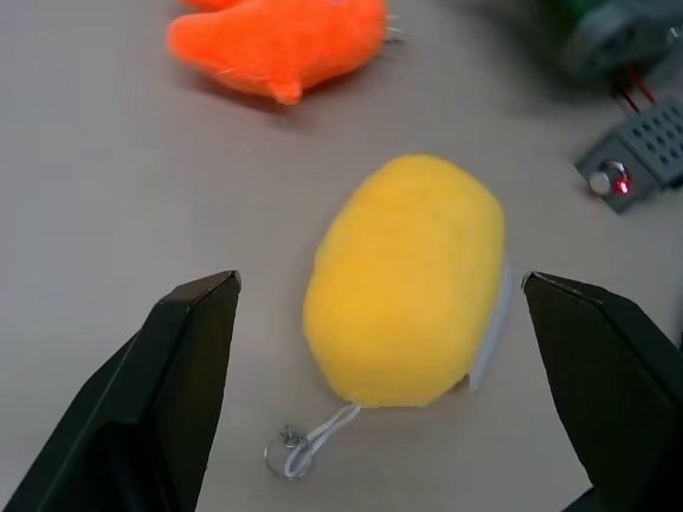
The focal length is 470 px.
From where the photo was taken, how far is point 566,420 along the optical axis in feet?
0.278

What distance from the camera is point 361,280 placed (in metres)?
0.153

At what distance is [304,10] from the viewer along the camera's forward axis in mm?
209

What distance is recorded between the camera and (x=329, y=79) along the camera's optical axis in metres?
0.244

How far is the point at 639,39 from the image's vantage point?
9.17 inches

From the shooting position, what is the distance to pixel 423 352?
0.496ft

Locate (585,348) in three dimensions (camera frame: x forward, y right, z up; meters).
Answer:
(0.080, 0.042, -0.016)

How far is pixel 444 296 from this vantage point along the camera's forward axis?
15.5cm

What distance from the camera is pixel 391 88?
253 millimetres

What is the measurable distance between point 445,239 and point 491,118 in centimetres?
13.2

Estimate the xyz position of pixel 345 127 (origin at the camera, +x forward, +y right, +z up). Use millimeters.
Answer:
(232, 2, 64)

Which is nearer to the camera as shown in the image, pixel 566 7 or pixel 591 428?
pixel 591 428

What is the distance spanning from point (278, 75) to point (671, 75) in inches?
10.08

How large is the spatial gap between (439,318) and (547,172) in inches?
5.81

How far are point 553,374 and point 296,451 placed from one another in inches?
4.02

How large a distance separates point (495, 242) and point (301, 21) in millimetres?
130

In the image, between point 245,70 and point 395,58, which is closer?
point 245,70

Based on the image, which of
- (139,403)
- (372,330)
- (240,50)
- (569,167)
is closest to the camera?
(139,403)

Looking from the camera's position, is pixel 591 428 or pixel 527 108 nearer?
pixel 591 428

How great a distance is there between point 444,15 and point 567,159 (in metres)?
0.118

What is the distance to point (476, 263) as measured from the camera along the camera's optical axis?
0.167 metres

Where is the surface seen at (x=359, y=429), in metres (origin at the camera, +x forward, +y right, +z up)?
(0.171, 0.007, -0.064)

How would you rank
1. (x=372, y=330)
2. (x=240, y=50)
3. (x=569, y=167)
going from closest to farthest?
(x=372, y=330), (x=240, y=50), (x=569, y=167)
